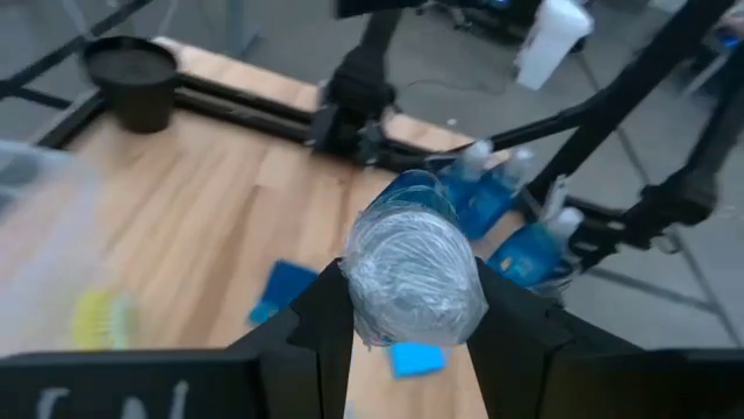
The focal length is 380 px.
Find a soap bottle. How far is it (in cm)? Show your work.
Location: (460, 174)
Opposite edges: (458, 157), (478, 181)
Size in the image = √((478 - 458)² + (181 - 157)²) = 31 px
Physical size ≈ 4.4 cm
Distance = focal length × physical size / size in the image = 380 × 4.4 / 31 = 53.9 cm
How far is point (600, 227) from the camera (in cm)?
73.1
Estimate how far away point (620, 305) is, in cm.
186.2
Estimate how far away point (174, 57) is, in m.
0.550
